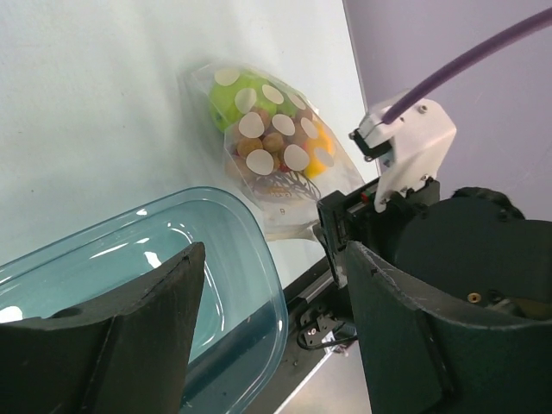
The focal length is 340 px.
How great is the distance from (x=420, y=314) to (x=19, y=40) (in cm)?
37.8

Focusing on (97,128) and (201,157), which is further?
(201,157)

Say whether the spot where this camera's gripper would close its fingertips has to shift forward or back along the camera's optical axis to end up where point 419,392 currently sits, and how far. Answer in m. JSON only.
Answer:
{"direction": "back", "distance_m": 0.074}

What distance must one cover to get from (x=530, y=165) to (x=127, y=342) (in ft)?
2.38

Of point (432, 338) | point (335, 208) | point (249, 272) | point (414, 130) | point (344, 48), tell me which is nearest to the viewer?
point (432, 338)

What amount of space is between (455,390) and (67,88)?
0.38m

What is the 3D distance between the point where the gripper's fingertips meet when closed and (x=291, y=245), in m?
0.39

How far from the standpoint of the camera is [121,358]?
71 mm

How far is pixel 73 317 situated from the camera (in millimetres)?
71

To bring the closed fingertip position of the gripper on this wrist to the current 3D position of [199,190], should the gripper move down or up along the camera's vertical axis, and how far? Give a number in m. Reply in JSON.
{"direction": "up", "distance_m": 0.037}

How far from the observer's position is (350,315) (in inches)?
22.12

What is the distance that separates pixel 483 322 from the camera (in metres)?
0.07

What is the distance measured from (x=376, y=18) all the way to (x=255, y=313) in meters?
0.61

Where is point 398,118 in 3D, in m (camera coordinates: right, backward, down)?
(0.077, -0.216, -0.059)

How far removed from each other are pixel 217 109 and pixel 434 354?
1.223 ft

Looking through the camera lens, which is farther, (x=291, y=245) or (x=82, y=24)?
(x=291, y=245)

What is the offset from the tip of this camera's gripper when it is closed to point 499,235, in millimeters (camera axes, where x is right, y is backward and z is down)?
(105, -7, -6)

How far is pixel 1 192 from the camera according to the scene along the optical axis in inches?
11.17

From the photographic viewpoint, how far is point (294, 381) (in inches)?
20.98

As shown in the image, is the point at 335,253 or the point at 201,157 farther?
the point at 201,157

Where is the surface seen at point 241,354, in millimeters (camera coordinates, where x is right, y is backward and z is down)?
(-48, -435, 188)

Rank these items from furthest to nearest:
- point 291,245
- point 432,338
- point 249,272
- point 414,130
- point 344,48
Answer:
point 344,48 → point 291,245 → point 249,272 → point 414,130 → point 432,338

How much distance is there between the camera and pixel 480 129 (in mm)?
630

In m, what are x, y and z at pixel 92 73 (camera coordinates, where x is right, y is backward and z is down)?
(-0.185, -0.332, -0.135)

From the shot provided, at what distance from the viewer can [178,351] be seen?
0.11 m

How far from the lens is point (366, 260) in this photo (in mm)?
119

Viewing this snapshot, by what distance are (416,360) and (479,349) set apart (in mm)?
26
